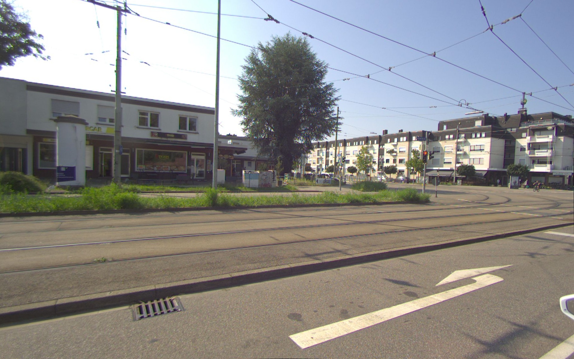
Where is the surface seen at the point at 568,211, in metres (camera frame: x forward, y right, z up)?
(14.44, 13.71, -1.41)

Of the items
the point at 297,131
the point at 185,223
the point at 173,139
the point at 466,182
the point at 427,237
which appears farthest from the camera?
the point at 466,182

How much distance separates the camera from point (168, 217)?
863cm

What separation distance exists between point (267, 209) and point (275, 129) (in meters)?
29.9

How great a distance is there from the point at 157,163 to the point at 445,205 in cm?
2421

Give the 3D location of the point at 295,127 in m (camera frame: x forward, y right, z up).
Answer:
(38.44, 0.84, 6.76)

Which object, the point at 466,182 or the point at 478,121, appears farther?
the point at 478,121

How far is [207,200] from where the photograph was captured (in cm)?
1101

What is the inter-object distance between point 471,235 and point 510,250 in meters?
1.32

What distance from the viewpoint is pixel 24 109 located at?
69.5 feet

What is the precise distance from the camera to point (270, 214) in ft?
32.6

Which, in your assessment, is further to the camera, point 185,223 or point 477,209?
point 477,209

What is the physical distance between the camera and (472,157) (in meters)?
66.0

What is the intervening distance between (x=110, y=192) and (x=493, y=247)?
11.1 m

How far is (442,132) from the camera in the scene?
71.4 m

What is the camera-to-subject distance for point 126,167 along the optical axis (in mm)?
27168

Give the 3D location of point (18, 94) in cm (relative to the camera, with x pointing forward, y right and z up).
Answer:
(2091, -1921, 595)

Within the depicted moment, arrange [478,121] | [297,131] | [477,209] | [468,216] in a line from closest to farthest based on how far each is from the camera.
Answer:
[468,216] < [477,209] < [297,131] < [478,121]

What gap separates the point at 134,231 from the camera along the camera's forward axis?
6.63m

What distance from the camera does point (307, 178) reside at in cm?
3310

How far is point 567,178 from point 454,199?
6257 cm

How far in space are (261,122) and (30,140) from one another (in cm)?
2257
